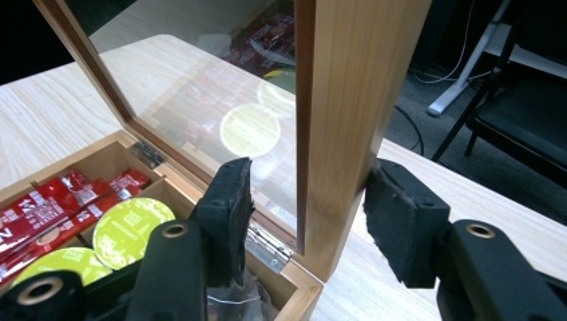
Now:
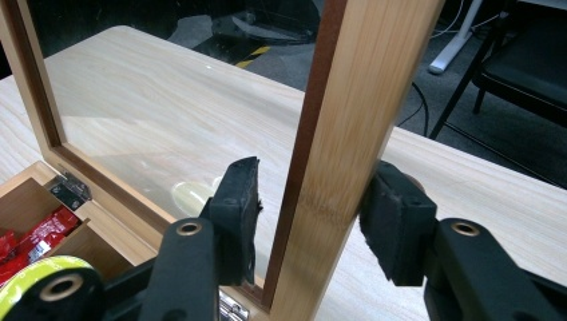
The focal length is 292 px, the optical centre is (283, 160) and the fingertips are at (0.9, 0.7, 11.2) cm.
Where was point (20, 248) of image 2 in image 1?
[106, 192]
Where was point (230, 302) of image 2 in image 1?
[276, 245]
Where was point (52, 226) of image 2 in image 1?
[129, 181]
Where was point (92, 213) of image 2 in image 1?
[168, 172]
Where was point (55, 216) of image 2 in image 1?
[129, 174]
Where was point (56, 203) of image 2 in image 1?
[136, 163]
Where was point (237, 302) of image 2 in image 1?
[280, 245]
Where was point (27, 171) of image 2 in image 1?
[113, 136]
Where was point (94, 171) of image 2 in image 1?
[161, 142]
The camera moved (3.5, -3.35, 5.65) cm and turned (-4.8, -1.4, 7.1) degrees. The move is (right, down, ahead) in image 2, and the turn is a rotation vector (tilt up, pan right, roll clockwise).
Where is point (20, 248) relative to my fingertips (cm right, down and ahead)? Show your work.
Match in image 1: (106, 192)
Lens distortion: small
With the camera's turn undone = (106, 192) rotated by (4.8, 1.4, -7.1) degrees = (121, 188)
Disparity in x = 121 - 20 = 101 px
Pixels from centre = 121 - 283 = -162 px
Depth = (focal length × move right - pixels from centre × move ahead) / disparity = (292 × 3.5 - (-162) × 5.65) / 101 = (1022 - (-915.3)) / 101 = 1937.3 / 101 = 19.2 cm
Right of the camera = (x - centre x) × depth / focal length = (20 - 283) × 19.2 / 292 = -17.3 cm
Down from the camera = (y - centre y) × depth / focal length = (248 - 160) × 19.2 / 292 = 5.8 cm
Offset = (right, down, depth) - fingertips = (-17.3, 5.8, 19.2) - (0.9, 0.7, 11.2) = (-18.2, 5.1, 8.0) cm
If I closed now, would that point be between the fingertips? no
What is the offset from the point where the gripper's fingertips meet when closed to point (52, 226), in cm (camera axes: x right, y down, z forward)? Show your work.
Match in image 1: (129, 181)
Lens distortion: small
With the camera's turn undone = (129, 181) rotated by (4.8, 1.4, -7.1) degrees = (141, 175)
Disparity in x = 141 - 52 = 89 px
Pixels from centre = 141 - 283 = -142 px
Depth = (focal length × move right - pixels from centre × move ahead) / disparity = (292 × 3.5 - (-142) × 5.65) / 89 = (1022 - (-802.3)) / 89 = 1824.3 / 89 = 20.5 cm
Right of the camera ≈ -16.4 cm
Down from the camera ≈ 4.7 cm
Offset = (right, down, depth) - fingertips = (-16.4, 4.7, 20.5) - (0.9, 0.7, 11.2) = (-17.3, 4.0, 9.3) cm
If I closed now, would that point be between the fingertips? no
